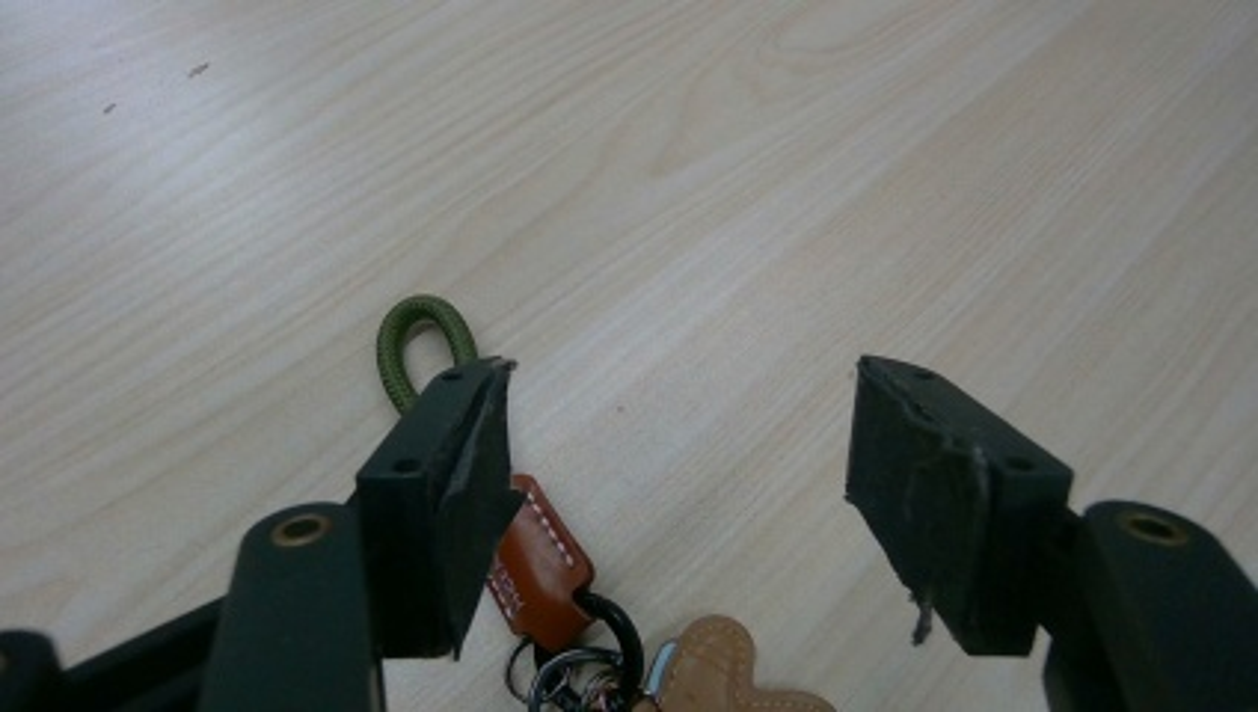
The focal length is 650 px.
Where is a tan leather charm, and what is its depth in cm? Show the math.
Pixel: (544, 571)
Edge pixels: (494, 593), (575, 537)
Size in pixels = √((575 − 494)² + (593 − 537)²) = 98 px
Real size ≈ 2.3 cm
Distance from the camera = focal length × real size / size in pixels = 650 × 2.3 / 98 = 15.3 cm
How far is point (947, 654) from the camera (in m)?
0.16
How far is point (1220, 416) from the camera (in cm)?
19.1
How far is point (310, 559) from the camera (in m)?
0.06
